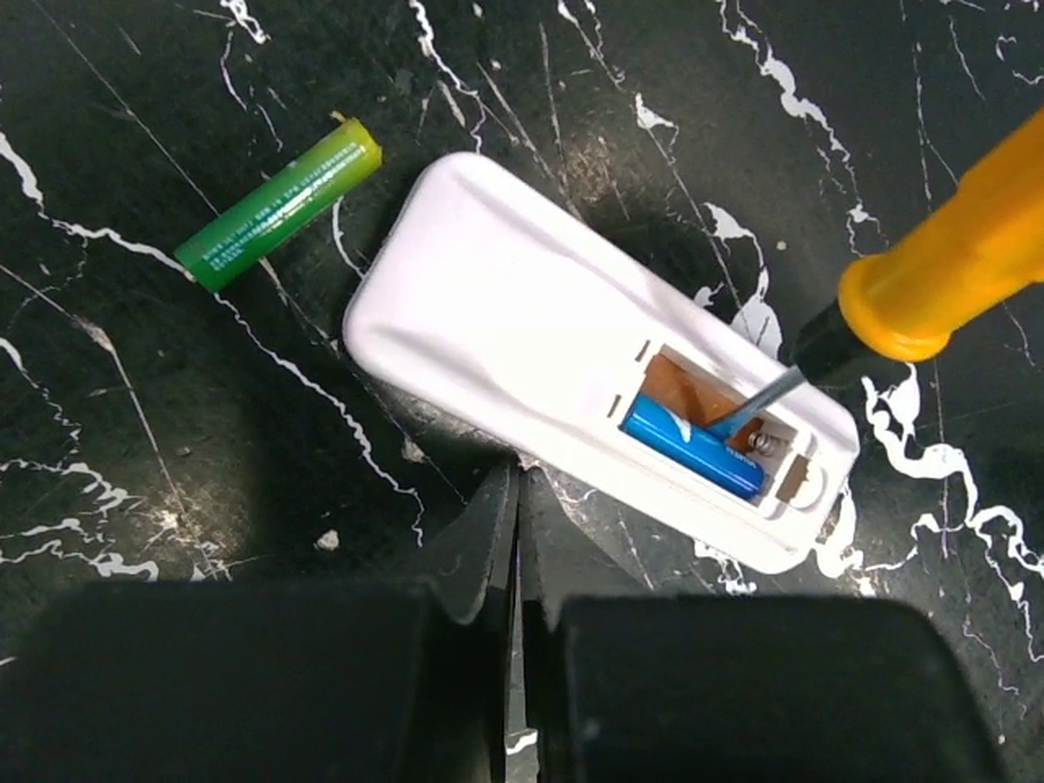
Input: Which half of a mirrored copy of this photo contains the blue battery located at (x=687, y=444), left or right?
Output: Left
Input: Interpolating halfway from the green battery located at (x=291, y=199) toward the blue battery located at (x=687, y=444), is the new point to the right or left of where you started?
Output: Right
Input: With a gradient filter shading the upper part of the frame, which of the green battery located at (x=291, y=199) or the blue battery located at (x=687, y=444) receives heavier shading?
Output: The green battery
